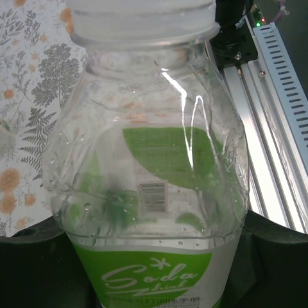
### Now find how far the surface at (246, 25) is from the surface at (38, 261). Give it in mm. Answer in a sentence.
The surface at (246, 25) lies at a distance from the surface at (38, 261) of about 497mm.

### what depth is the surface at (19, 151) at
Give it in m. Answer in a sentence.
The distance between the lens and the surface at (19, 151) is 0.440m.

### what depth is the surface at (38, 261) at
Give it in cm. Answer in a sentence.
The surface at (38, 261) lies at roughly 5.7cm from the camera.

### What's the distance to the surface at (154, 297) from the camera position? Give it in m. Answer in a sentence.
The range from the camera to the surface at (154, 297) is 0.076m.

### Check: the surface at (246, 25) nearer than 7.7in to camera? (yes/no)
No.

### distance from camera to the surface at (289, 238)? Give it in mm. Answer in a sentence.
Relative to the camera, the surface at (289, 238) sits at a depth of 67mm.

